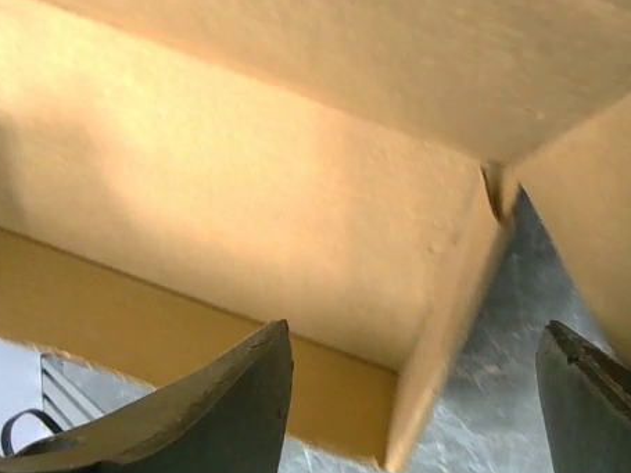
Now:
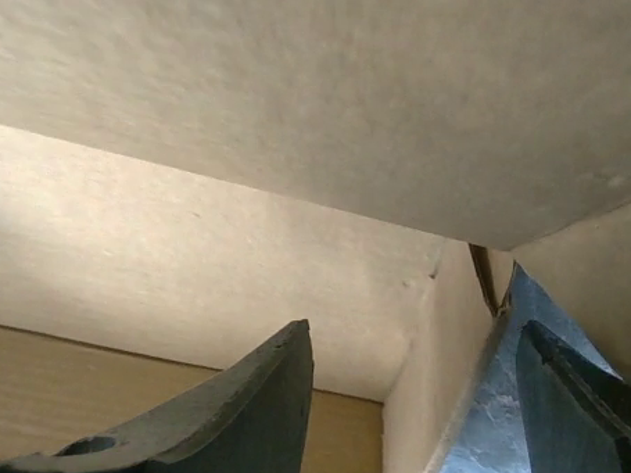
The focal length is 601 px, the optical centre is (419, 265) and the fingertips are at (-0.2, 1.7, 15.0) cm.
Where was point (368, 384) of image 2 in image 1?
[388, 349]
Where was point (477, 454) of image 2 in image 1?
[468, 421]
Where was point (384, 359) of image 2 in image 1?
[405, 323]
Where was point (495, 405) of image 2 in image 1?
[484, 375]
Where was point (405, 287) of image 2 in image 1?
[430, 252]
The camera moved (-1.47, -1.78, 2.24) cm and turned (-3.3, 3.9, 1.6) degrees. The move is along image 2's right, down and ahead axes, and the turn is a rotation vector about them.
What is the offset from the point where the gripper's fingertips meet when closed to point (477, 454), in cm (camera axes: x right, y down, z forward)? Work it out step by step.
Match in image 1: (468, 421)
Lens distortion: small
Without the rotation = (468, 421) rotated by (3.3, -3.9, -1.6) degrees = (430, 383)
Shift in y = 383 − 454 = -71 px
Pixels from centre = 383 − 265 = 118 px
Depth = (focal length × move down − pixels from centre × move ahead) / shift = (601 × (-1.78) − 118 × 2.24) / (-71) = (-1069.78 − 264.32) / (-71) = -1334.1 / (-71) = 18.8 cm
Right of the camera = (x − centre x) × depth / focal length = (477 − 419) × 18.8 / 601 = 1.8 cm
Down from the camera = (y − centre y) × depth / focal length = (454 − 265) × 18.8 / 601 = 5.9 cm
Offset = (right, down, depth) − fingertips = (1.8, 5.9, 18.8) − (-0.2, 1.7, 15.0) = (2.0, 4.2, 3.8) cm
If I closed now, would that point be between the fingertips? no
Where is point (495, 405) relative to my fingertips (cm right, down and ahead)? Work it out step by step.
Match in image 1: (484, 375)
Lens distortion: small
Without the rotation = (484, 375) rotated by (3.3, -3.9, -1.6) degrees = (445, 338)
Shift in y = 338 − 405 = -67 px
Pixels from centre = 338 − 265 = 73 px
Depth = (focal length × move down − pixels from centre × move ahead) / shift = (601 × (-1.78) − 73 × 2.24) / (-67) = (-1069.78 − 163.52) / (-67) = -1233.3 / (-67) = 18.4 cm
Right of the camera = (x − centre x) × depth / focal length = (495 − 419) × 18.4 / 601 = 2.3 cm
Down from the camera = (y − centre y) × depth / focal length = (405 − 265) × 18.4 / 601 = 4.3 cm
Offset = (right, down, depth) − fingertips = (2.3, 4.3, 18.4) − (-0.2, 1.7, 15.0) = (2.5, 2.6, 3.4) cm
If I closed now, would that point be between the fingertips? no
